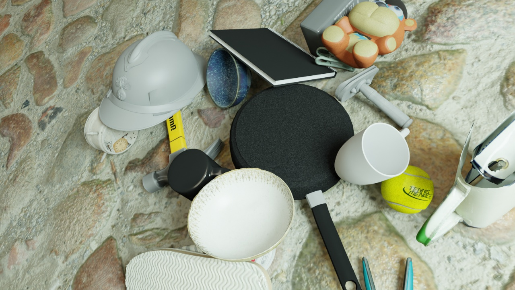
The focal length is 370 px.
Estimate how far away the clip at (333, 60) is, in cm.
65.6
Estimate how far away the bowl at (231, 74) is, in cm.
71.8
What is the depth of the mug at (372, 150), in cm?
51.0
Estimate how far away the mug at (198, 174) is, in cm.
62.5
